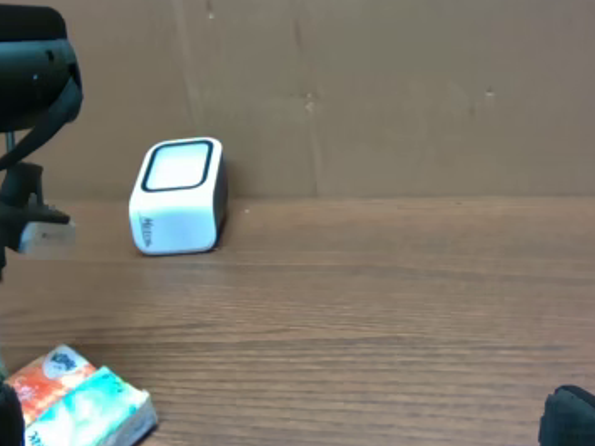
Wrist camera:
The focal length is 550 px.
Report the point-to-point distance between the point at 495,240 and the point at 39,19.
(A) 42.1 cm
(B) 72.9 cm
A
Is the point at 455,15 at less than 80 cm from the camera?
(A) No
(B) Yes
B
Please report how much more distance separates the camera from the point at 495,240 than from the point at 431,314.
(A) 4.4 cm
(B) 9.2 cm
B
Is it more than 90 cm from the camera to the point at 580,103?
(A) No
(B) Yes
A
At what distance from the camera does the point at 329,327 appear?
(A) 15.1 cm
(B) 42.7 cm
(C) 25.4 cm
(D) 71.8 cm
B
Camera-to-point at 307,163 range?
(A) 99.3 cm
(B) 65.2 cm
B
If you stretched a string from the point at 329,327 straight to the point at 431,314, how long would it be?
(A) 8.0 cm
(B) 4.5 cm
A
